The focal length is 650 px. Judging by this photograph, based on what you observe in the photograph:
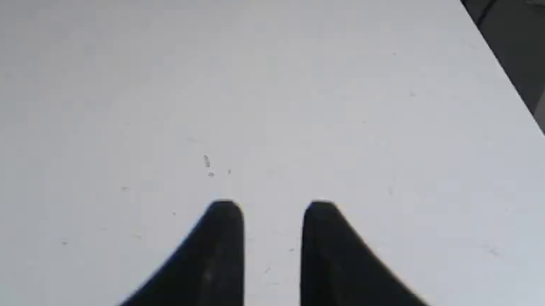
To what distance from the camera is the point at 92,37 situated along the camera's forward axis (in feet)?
1.649

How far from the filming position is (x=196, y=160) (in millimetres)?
405

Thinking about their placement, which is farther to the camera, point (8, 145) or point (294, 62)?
point (294, 62)

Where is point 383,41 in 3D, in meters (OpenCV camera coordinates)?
(0.098, -0.098, 0.563)

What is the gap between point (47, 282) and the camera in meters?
0.322

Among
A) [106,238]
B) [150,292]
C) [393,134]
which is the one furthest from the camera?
[393,134]

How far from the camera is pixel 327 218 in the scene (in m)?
0.110

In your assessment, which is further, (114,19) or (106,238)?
(114,19)

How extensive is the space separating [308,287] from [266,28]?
0.465m

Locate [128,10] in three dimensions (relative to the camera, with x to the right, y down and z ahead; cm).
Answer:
(-12.3, -12.2, 54.3)

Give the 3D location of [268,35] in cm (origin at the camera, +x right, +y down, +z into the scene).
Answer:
(-0.4, -10.0, 54.3)

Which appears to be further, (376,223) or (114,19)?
(114,19)

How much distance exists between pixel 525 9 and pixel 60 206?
96.4 cm

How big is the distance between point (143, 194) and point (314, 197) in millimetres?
101

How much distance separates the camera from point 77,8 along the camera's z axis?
534 mm

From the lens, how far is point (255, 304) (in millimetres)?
329

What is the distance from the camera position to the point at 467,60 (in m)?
0.555

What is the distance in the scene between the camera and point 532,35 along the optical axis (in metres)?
1.077

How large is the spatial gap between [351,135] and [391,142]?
0.028 metres

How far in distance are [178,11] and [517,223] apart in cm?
32.2

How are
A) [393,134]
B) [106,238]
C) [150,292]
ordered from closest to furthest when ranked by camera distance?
[150,292] → [106,238] → [393,134]

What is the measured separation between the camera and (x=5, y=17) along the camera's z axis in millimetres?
508

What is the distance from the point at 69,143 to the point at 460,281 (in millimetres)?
243
